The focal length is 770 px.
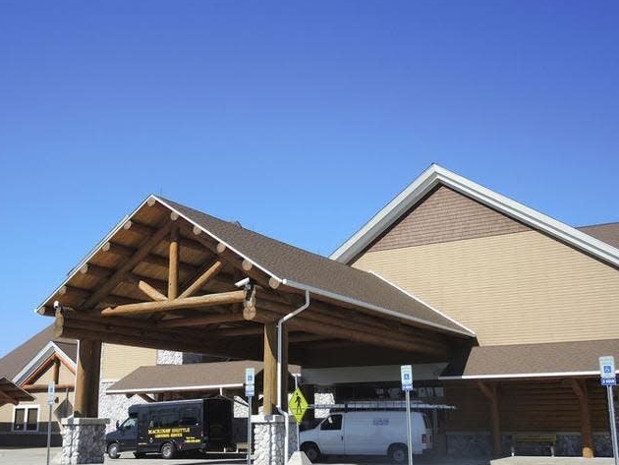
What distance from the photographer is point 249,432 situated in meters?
18.4

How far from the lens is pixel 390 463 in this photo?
23.7 meters

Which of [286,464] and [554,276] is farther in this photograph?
[554,276]

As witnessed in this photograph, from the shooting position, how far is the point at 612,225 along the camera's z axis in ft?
113

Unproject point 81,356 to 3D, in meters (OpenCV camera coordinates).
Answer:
(-6.55, 3.55, 21.95)

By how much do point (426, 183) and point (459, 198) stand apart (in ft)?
4.45

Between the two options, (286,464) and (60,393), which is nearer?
(286,464)

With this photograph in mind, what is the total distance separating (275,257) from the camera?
1985 cm

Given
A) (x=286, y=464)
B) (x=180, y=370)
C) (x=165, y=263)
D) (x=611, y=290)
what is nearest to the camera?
(x=286, y=464)

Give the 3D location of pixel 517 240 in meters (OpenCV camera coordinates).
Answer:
(7.50, 0.28, 27.88)

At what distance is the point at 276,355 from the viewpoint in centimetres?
1868

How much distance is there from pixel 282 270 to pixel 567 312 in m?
12.7

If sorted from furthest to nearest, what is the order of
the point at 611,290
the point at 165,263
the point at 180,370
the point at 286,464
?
the point at 180,370 → the point at 611,290 → the point at 165,263 → the point at 286,464

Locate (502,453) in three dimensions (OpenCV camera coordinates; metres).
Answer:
(6.44, 7.37, 25.84)

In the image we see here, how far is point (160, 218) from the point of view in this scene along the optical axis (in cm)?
2023

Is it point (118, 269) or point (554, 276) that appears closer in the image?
point (118, 269)

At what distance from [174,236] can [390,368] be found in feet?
37.1

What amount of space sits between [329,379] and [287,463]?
10.7 metres

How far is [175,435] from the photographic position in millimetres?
28806

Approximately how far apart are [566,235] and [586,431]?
21.7 ft

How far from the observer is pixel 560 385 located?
2566 cm

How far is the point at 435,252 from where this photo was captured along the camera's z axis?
1157 inches

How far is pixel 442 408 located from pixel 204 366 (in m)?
12.0
